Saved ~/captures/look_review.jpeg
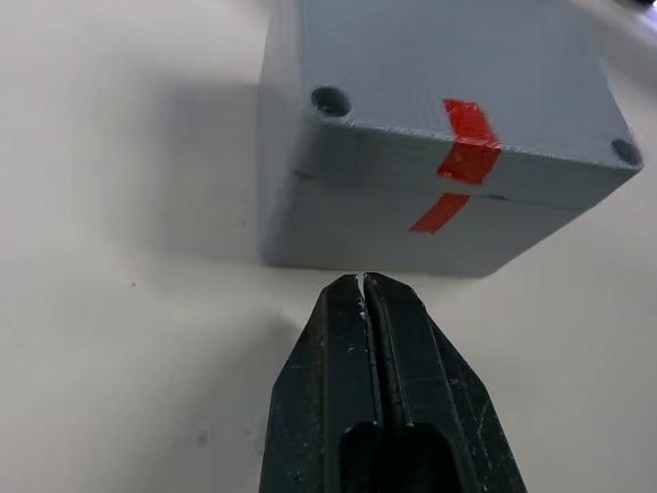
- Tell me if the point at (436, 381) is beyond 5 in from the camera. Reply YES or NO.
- NO.
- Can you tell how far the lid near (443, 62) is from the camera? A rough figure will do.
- 4 in.
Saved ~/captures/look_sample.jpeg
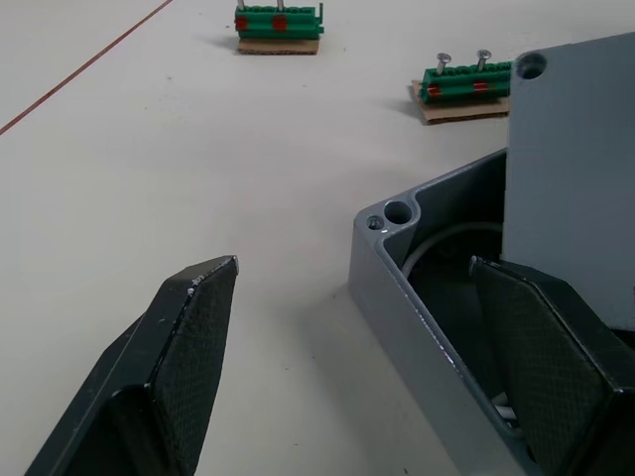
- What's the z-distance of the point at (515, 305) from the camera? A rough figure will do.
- 3 in.
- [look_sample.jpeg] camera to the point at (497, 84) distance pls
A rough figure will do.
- 7 in.
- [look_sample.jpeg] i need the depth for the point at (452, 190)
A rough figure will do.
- 5 in.
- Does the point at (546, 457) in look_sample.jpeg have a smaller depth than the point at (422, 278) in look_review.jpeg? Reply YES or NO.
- YES.
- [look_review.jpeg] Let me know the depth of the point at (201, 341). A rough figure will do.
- 4 in.
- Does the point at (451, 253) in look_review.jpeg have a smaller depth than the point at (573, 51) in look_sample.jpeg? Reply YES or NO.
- NO.
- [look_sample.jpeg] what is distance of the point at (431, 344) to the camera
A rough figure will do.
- 4 in.
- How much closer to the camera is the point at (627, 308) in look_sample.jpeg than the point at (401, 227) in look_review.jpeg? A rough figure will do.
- 1 in.
